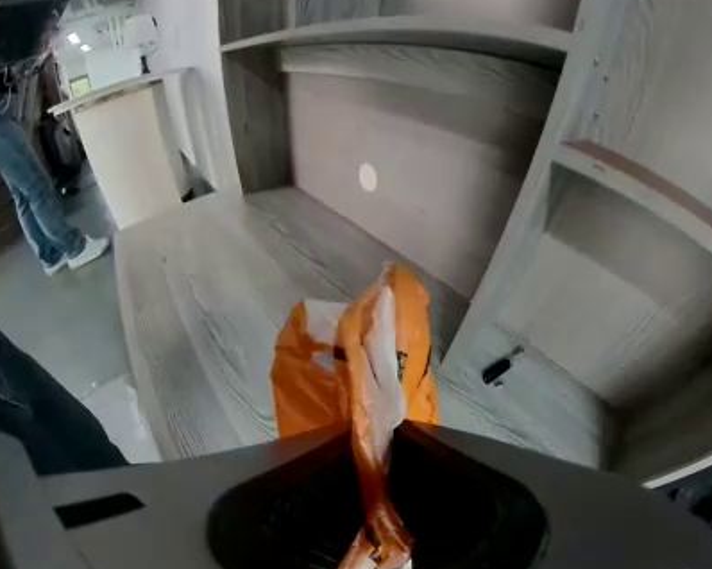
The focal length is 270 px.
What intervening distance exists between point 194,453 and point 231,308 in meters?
0.21

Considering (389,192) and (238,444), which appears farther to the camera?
(389,192)

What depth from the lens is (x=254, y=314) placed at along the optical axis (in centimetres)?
38.3

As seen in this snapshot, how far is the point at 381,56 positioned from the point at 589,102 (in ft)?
0.91

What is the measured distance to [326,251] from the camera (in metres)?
0.49

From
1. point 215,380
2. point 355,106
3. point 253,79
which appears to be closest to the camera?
point 215,380

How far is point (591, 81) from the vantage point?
0.12 metres

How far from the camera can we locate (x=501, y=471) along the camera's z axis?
0.182ft

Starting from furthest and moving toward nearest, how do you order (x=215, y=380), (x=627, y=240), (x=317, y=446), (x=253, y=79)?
(x=253, y=79) → (x=215, y=380) → (x=627, y=240) → (x=317, y=446)

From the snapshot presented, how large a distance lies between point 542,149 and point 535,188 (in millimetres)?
26

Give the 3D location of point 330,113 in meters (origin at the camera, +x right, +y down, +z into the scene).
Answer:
(-0.055, -0.324, 0.469)

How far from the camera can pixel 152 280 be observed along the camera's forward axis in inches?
17.13

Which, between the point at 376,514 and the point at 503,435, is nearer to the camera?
the point at 376,514

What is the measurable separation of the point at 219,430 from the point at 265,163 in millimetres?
599

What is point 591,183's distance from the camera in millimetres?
204

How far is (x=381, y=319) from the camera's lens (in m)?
0.11

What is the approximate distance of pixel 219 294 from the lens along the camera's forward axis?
412 mm

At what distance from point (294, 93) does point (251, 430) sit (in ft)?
2.06

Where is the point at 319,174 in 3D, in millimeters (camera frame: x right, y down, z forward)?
(-85, -248, 590)

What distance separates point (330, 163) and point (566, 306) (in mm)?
498

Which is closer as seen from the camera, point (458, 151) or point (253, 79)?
point (458, 151)

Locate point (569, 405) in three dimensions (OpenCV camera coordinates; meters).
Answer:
(0.270, 0.155, 0.263)

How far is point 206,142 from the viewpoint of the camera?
120.3cm
